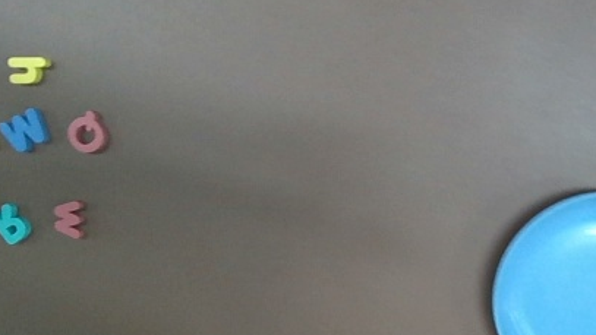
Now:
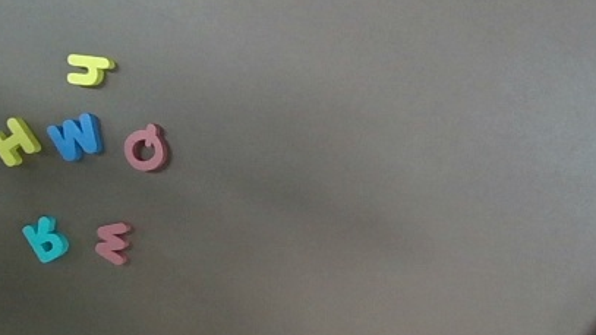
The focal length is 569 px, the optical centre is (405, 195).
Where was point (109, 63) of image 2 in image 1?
[45, 62]
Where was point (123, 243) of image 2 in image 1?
[79, 219]
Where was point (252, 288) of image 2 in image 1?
[196, 245]
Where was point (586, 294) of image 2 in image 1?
[485, 215]
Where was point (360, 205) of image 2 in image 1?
[279, 160]
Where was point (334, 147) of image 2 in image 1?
[250, 112]
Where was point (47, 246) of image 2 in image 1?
[12, 229]
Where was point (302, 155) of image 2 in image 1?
[223, 123]
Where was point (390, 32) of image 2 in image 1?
[284, 6]
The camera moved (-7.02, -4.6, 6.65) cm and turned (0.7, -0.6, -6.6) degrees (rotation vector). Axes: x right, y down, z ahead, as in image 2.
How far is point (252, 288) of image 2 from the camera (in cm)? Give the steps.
Same point in image 1: (196, 245)
Lens distortion: small
Corrected for the turn = (196, 245) rotated by (-0.7, 0.6, 6.6) degrees = (198, 228)
Disparity in y = 228 − 288 = -60 px
Pixels from centre = 228 − 195 = 33 px
Depth = (focal length × move down − pixels from centre × move ahead) / disparity = (569 × (-4.6) − 33 × 6.65) / (-60) = (-2617.4 − 219.45) / (-60) = -2836.85 / (-60) = 47.3 cm
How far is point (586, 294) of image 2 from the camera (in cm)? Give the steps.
Same point in image 1: (485, 215)
Lens distortion: small
Corrected for the turn = (485, 215) rotated by (-0.7, 0.6, 6.6) degrees = (488, 231)
Disparity in x = 488 − 586 = -98 px
Pixels from centre = 488 − 405 = 83 px
Depth = (focal length × move right − pixels from centre × move ahead) / disparity = (569 × (-7.02) − 83 × 6.65) / (-98) = (-3994.38 − 551.95) / (-98) = -4546.33 / (-98) = 46.4 cm
